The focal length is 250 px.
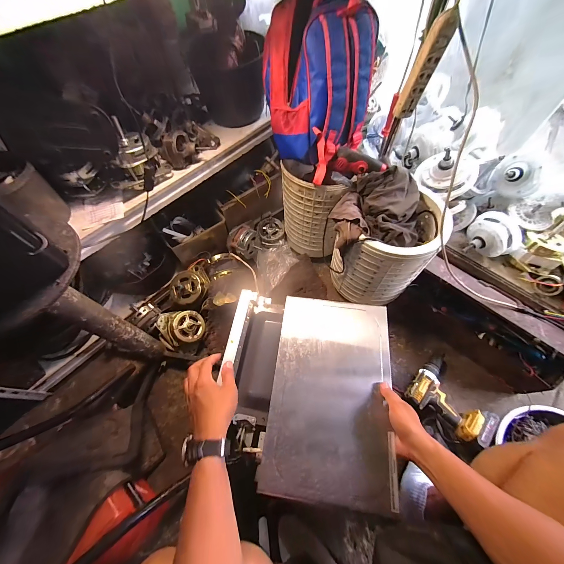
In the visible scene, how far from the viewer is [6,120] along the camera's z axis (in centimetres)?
48.3

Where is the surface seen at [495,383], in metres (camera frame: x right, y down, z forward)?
(0.680, 0.325, 0.795)

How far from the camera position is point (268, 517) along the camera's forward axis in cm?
63.7

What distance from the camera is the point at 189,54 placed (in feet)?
2.307

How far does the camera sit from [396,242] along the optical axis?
0.664m

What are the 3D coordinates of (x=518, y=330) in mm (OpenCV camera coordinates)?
(660, 136, 697)

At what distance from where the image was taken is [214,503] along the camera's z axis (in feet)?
1.100

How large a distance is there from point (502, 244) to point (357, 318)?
20.50 inches

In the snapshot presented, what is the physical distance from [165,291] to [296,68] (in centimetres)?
79.1

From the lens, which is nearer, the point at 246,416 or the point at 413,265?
the point at 246,416

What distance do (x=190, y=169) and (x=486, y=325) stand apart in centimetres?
101.7

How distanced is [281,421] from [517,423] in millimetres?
670

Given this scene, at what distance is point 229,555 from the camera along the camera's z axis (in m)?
0.314

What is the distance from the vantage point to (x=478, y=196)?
0.840m

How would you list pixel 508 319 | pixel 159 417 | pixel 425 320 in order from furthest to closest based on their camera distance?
pixel 425 320 → pixel 159 417 → pixel 508 319

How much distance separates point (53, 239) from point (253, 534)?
2.601 feet

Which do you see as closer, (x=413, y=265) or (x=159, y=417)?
(x=413, y=265)

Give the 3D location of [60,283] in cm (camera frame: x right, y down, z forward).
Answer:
(-32.6, 0.2, 36.8)

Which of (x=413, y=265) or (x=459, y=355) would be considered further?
(x=459, y=355)

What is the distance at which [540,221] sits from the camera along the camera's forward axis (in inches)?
31.37

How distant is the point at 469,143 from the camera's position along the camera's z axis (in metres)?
0.789

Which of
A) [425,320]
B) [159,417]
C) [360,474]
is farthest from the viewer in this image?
[425,320]

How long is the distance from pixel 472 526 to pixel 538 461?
166mm
